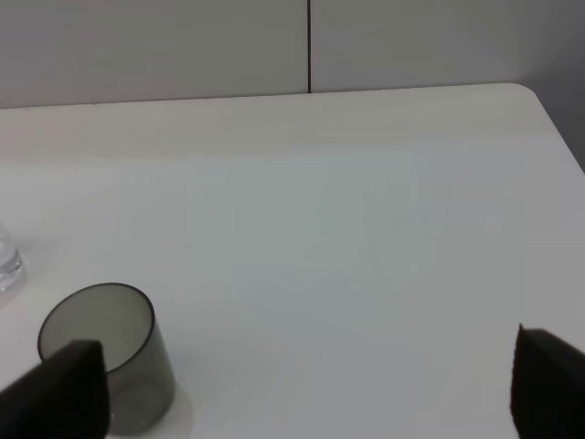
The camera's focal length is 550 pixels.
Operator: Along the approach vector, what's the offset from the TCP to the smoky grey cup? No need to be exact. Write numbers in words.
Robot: Nine inches
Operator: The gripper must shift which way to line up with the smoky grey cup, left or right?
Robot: Left
